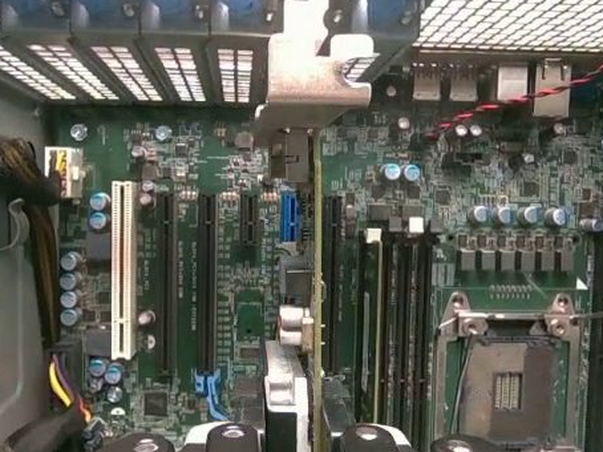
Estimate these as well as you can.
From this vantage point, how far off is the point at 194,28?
About 0.152 m.
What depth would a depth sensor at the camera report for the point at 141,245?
About 0.255 m.
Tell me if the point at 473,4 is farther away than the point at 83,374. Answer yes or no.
No.
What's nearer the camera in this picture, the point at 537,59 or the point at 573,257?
The point at 537,59.
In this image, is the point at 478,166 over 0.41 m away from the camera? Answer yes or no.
No.
